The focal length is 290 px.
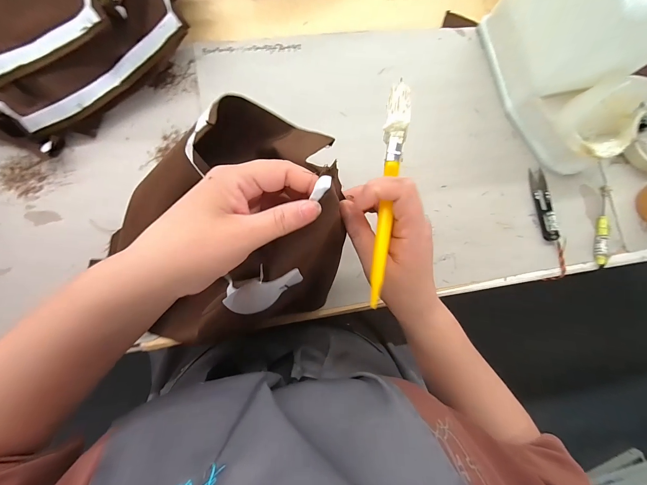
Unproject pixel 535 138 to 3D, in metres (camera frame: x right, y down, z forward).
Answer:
(0.294, -0.144, 0.401)

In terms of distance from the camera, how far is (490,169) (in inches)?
15.74

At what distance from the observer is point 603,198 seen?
41.2cm

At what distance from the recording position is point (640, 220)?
410 millimetres

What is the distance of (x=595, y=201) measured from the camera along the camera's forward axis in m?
0.41

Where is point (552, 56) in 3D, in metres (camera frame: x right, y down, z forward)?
(0.275, -0.223, 0.348)

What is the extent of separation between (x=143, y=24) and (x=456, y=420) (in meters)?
0.51

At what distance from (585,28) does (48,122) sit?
59.6cm

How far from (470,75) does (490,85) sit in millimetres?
33

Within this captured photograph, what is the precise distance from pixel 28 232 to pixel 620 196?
76.4 centimetres

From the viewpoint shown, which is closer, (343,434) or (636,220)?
(343,434)

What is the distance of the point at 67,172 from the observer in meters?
0.34

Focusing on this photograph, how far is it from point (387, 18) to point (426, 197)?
0.875 ft

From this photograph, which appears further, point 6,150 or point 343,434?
point 6,150

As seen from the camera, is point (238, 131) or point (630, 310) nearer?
point (238, 131)

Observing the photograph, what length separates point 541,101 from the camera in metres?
0.38

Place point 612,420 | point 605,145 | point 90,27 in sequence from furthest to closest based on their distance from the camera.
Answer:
point 612,420, point 605,145, point 90,27

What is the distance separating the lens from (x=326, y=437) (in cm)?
20.8

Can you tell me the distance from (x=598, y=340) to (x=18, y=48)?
1.90m

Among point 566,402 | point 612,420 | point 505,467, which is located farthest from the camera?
point 566,402

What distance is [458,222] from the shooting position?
0.38 metres

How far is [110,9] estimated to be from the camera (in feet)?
1.01

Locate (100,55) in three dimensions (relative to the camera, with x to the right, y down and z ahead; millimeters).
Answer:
(-245, -206, 319)
